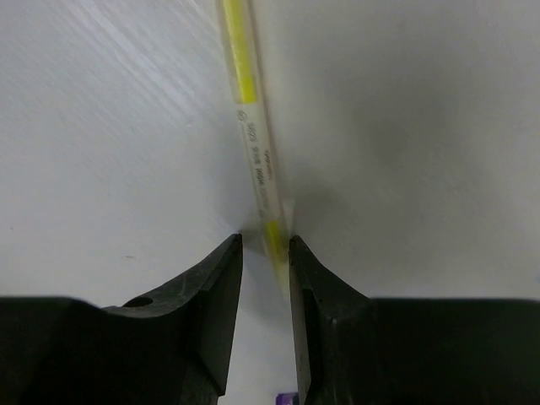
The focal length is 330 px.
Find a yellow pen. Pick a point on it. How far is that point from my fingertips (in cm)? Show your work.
Where the fingertips would meet: at (264, 242), depth: about 14.9 cm
Yellow pen: at (237, 27), depth: about 10.4 cm
Ahead = object depth - fingertip depth = 10.4 - 14.9 = -4.5 cm
Right of the fingertips: about -0.7 cm
Down from the fingertips: about -7.4 cm
Distance = sqrt(ahead^2 + right^2 + down^2) = sqrt((-4.5)^2 + (-0.7)^2 + (-7.4)^2) = 8.7 cm
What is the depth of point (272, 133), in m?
0.122
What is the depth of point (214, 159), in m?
0.130
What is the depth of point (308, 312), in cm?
6.6
